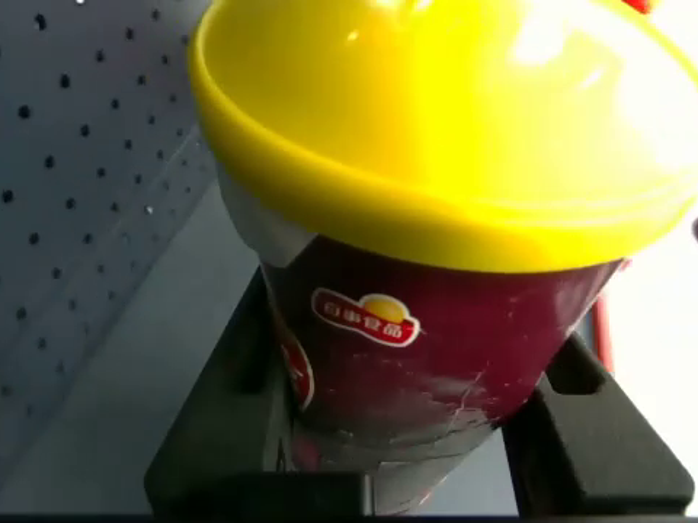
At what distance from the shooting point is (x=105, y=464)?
0.756 ft

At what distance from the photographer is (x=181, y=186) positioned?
339 millimetres

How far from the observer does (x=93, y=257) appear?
26.2cm

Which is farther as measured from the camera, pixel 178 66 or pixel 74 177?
pixel 178 66

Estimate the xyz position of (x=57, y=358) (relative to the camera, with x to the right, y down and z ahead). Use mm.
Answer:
(-152, 51, 245)

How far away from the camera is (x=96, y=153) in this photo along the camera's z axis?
24.8 centimetres

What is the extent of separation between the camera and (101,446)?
23.6 centimetres

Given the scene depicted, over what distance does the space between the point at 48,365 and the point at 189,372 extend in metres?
0.069

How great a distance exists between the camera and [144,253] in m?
0.309

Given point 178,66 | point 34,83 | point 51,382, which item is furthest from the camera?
point 178,66

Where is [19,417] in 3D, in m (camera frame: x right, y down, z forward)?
(-0.159, 0.076, 0.226)

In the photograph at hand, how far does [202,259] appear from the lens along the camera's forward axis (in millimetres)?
324

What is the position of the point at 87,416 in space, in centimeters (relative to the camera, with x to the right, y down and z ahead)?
(-13.7, 8.1, 24.6)

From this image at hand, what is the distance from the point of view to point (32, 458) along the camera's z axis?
9.12 inches

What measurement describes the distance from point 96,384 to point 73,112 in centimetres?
14.3

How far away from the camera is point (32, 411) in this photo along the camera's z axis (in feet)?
0.767

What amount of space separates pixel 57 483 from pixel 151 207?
16.6 cm

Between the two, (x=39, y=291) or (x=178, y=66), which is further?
(x=178, y=66)

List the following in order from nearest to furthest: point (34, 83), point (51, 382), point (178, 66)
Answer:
1. point (34, 83)
2. point (51, 382)
3. point (178, 66)

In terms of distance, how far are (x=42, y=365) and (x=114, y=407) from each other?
0.134ft

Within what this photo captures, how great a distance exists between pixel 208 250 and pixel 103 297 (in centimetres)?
7.6

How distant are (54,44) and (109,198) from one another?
8.4 centimetres

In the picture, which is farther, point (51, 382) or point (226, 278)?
point (226, 278)
